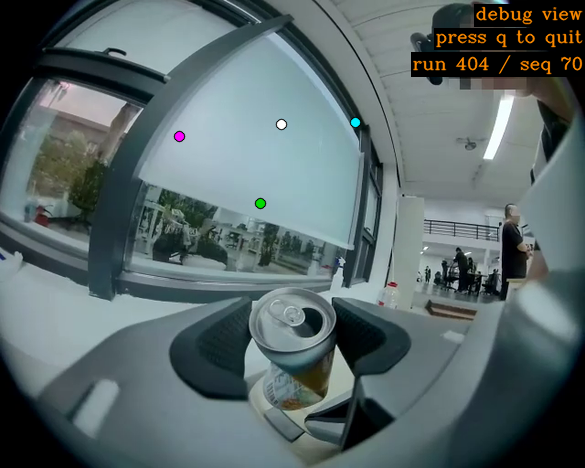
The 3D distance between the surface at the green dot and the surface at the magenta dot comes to 43.1 cm.
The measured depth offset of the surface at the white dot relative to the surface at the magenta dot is 30.6 cm.
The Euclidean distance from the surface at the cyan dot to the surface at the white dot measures 153.6 cm.
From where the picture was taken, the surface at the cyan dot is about 149.0 cm away.
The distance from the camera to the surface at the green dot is 63.0 cm.
